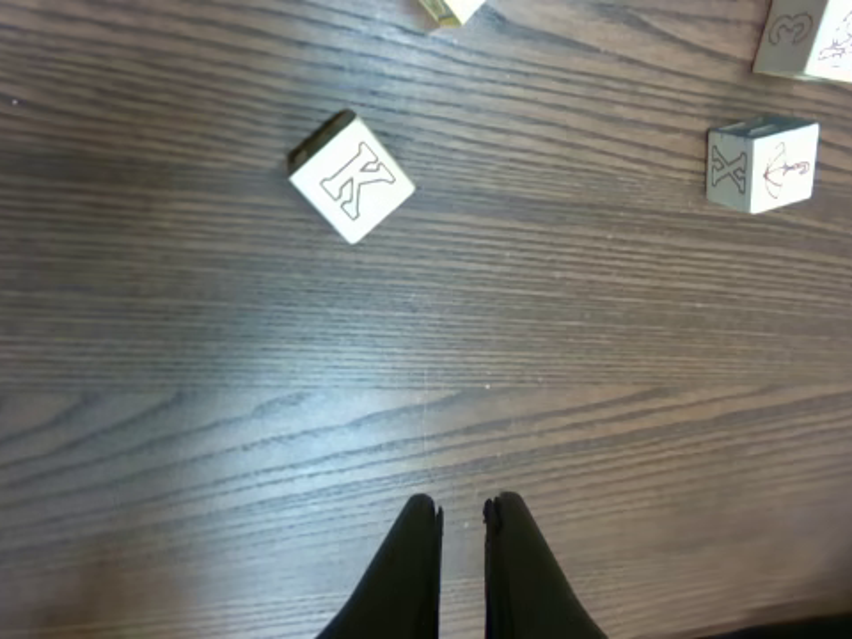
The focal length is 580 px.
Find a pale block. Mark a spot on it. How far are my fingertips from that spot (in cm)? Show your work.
Where the fingertips would meet: at (449, 524), depth ≈ 9.5 cm
Pale block: at (762, 149), depth ≈ 22.2 cm
Ahead = object depth − fingertip depth = 22.2 − 9.5 = 12.7 cm
Right of the fingertips ≈ 12.0 cm
Down from the fingertips ≈ -10.0 cm
Total distance = √(ahead² + right² + down²) = √(12.7² + 12.0² + (-10.0)²) = 20.1 cm
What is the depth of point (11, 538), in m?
0.238
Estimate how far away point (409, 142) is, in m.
0.215
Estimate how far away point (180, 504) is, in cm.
25.3
